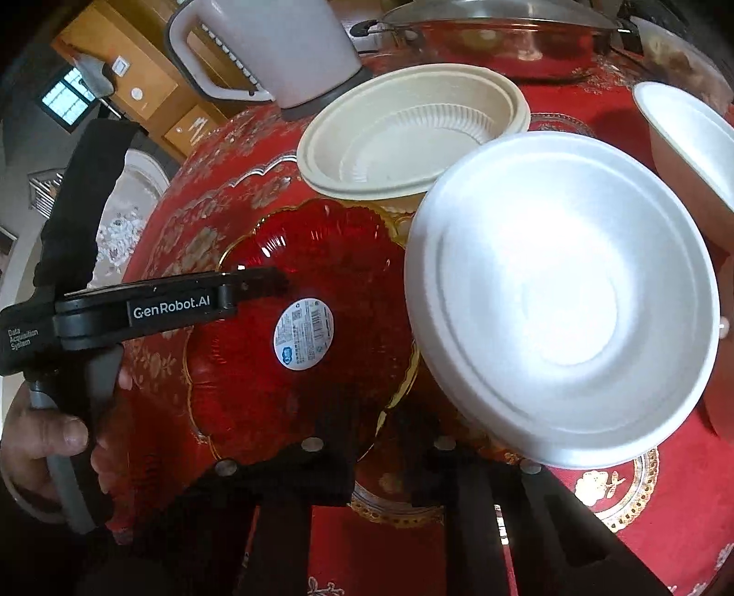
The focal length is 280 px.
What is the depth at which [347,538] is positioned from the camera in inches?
4.17

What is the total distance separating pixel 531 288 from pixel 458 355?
0.06m

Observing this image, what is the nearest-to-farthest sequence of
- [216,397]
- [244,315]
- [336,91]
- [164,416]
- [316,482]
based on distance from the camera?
[316,482]
[216,397]
[244,315]
[164,416]
[336,91]

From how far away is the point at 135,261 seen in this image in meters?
0.41

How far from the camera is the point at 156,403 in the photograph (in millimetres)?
212

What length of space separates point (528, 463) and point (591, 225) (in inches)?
4.24

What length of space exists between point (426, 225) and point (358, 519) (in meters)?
0.14

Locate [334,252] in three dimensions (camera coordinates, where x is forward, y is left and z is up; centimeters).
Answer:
(16.4, 1.9, 2.7)

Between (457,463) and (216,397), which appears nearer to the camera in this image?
(457,463)

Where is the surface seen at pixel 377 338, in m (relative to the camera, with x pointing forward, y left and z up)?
(0.139, -0.005, -0.020)

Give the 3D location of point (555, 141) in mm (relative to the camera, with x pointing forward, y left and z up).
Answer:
(91, -82, 72)

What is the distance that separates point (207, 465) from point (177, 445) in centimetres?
5.0

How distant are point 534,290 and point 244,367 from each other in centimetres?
16.5

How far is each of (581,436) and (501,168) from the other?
0.350 ft

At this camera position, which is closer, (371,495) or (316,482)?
(316,482)

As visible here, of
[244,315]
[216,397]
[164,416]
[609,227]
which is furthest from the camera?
[164,416]

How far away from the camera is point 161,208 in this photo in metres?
0.45

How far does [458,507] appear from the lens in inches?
1.96

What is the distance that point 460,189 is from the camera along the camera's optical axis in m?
0.10

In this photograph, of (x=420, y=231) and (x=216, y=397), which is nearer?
(x=420, y=231)

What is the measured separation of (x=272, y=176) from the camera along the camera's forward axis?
26.2 cm

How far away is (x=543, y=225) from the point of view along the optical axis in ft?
0.36

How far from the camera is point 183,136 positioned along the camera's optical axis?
2.856 feet
